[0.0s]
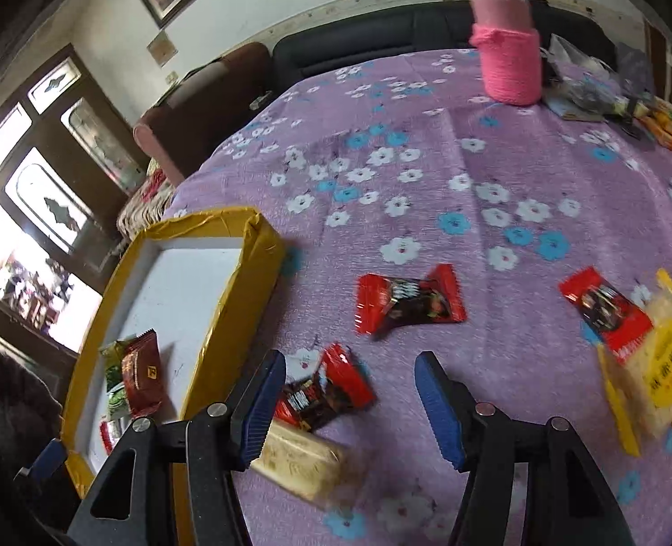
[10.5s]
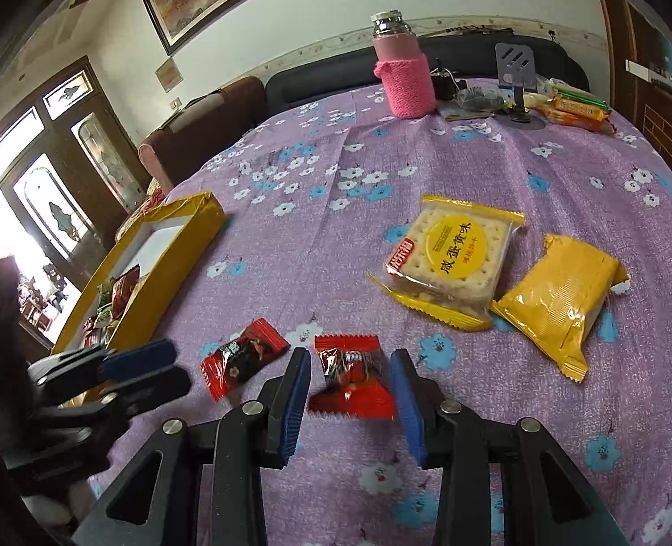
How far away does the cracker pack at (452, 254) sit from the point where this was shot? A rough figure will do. About 16 cm
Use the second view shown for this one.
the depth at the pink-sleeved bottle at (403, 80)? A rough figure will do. About 33 cm
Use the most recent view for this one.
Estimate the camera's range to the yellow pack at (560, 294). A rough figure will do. About 11 cm
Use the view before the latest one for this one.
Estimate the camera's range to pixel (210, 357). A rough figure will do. About 14 cm
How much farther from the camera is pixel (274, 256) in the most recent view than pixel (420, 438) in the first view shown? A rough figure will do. 13 cm
